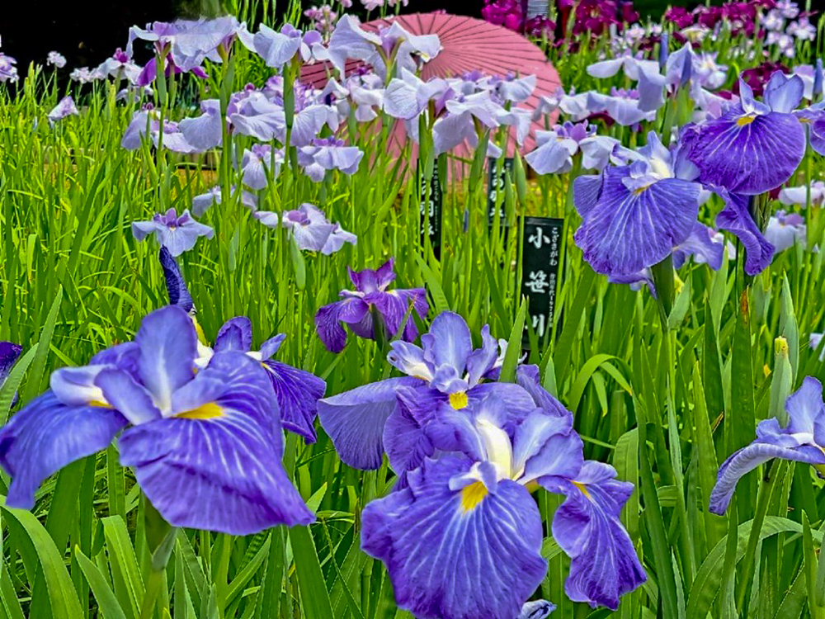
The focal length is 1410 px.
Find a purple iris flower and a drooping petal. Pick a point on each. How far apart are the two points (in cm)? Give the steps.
Purple iris flower: pixel (500, 517), depth ~ 73.2 cm
Drooping petal: pixel (217, 454), depth ~ 68.2 cm
Gap in the image plane ~ 14.5 cm
Depth gap = 73.2 - 68.2 = 5.0 cm
Total distance = sqrt(gap in the image plane**2 + depth gap**2) = sqrt(14.5**2 + 5.0**2) = 15.3 cm
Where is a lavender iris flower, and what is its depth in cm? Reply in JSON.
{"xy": [634, 210], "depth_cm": 100.7}
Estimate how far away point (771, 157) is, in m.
1.026
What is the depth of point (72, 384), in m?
0.708
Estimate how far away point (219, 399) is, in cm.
71.0
